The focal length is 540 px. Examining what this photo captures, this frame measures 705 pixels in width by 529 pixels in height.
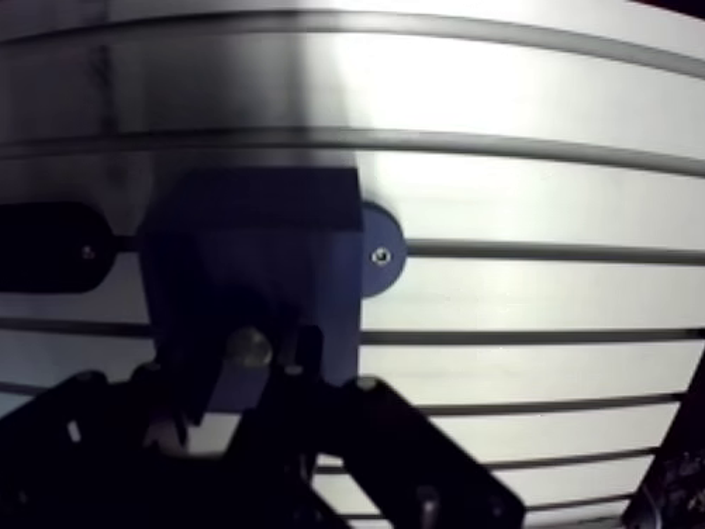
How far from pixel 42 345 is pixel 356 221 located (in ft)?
0.69

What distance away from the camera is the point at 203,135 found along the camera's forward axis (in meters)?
0.23

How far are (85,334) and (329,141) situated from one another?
0.553ft

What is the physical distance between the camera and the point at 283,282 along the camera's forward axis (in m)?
0.17

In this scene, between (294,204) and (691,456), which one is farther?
(691,456)

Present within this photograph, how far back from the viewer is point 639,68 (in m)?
0.21

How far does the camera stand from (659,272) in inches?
10.04

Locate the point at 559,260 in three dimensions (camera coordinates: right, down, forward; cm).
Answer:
(10.2, -0.2, 25.2)

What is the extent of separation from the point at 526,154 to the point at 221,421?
0.713 ft

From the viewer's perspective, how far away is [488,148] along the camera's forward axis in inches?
9.11

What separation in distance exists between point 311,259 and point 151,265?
0.05 m

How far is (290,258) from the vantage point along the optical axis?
17.0 centimetres

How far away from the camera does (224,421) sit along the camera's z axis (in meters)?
0.29

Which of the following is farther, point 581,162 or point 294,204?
point 581,162

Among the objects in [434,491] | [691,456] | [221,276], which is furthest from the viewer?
[691,456]

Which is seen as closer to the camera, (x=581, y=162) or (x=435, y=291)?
(x=581, y=162)

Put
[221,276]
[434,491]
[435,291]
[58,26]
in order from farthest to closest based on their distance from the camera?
[435,291] > [58,26] > [221,276] > [434,491]

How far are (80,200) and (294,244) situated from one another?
13.0 cm

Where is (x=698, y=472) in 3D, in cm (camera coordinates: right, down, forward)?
(130.5, 76.8, 160.9)

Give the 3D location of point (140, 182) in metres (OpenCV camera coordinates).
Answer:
(-0.096, -0.038, 0.229)

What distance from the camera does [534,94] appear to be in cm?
21.5

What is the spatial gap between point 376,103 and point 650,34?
0.13 metres

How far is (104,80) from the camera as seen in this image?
0.678ft
